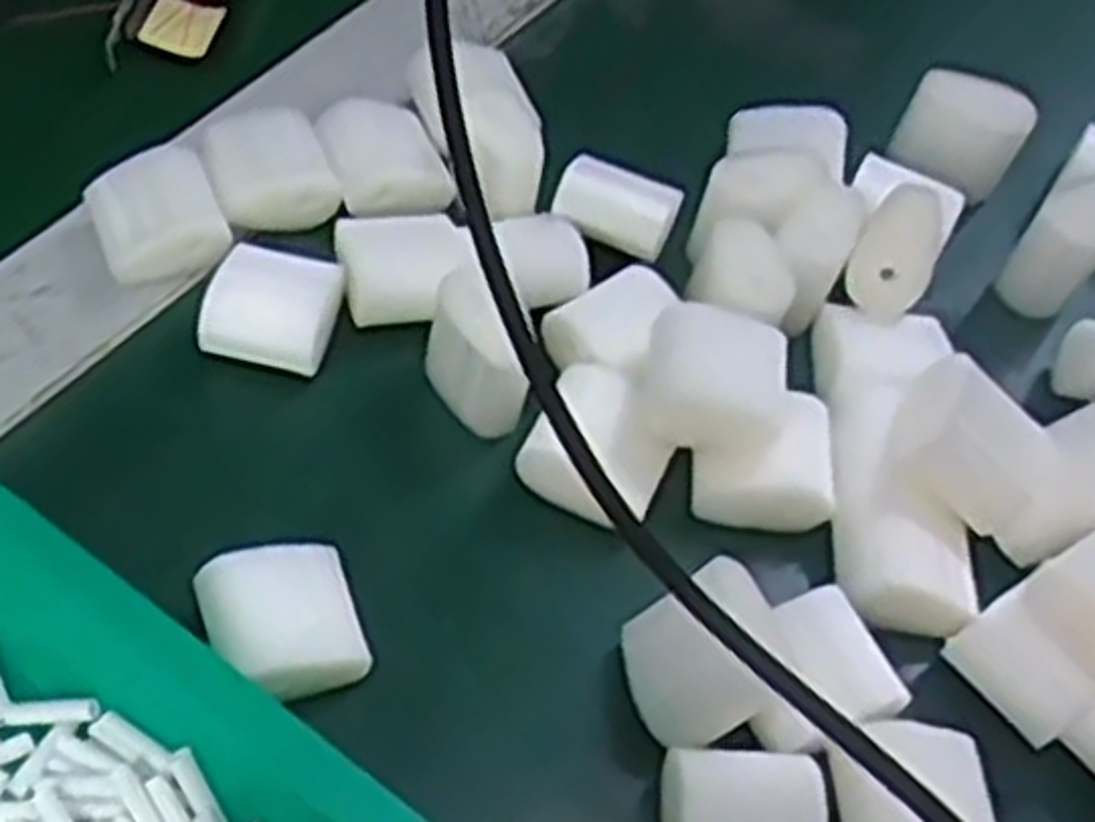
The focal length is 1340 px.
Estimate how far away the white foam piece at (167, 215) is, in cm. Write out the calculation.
Edge pixels: (135, 155), (190, 278)
Real size ≈ 4.0 cm
Apparent size = sqrt((190 - 135)^2 + (278 - 155)^2) = 135 px
Distance from the camera = focal length * real size / apparent size = 1340 * 4.0 / 135 = 39.7 cm
